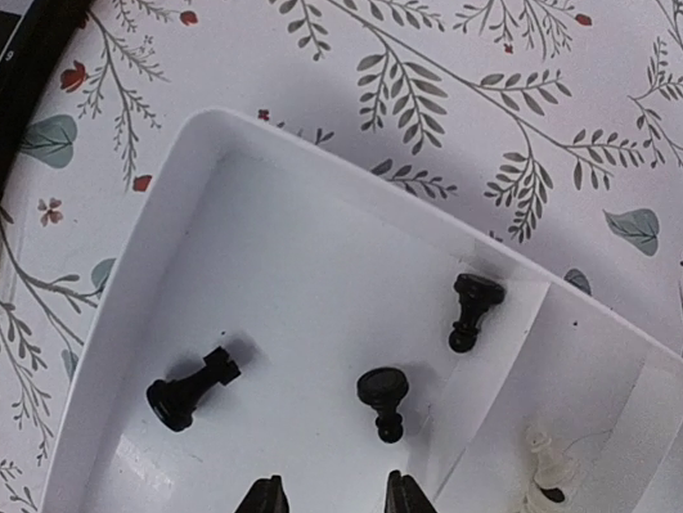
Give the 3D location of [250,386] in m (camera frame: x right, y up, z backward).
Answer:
(-0.029, -0.041, -0.133)

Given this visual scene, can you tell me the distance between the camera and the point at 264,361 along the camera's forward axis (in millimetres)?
133

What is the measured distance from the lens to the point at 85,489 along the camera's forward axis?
12.9 cm

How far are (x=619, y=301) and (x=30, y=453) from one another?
0.236 m

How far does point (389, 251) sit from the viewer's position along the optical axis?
0.136m

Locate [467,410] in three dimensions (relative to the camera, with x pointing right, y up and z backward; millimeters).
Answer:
(37, -44, -118)

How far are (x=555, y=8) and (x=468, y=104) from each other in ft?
0.212

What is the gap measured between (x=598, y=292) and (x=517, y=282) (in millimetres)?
49

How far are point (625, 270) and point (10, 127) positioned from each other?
0.761ft

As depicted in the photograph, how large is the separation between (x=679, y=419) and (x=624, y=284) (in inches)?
2.21

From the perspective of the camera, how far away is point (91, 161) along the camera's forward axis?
0.130 m

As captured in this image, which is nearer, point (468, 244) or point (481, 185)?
point (468, 244)

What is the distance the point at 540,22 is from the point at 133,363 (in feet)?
0.637

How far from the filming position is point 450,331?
0.452ft

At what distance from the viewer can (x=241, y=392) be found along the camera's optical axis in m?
0.133

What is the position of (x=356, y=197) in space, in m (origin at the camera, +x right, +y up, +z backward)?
(0.004, 0.017, -0.127)

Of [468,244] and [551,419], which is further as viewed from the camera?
[551,419]

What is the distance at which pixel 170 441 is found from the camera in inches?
5.15

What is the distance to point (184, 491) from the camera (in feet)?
0.429

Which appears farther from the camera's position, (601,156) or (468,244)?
(601,156)

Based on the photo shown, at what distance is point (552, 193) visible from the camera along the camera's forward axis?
14.3 centimetres
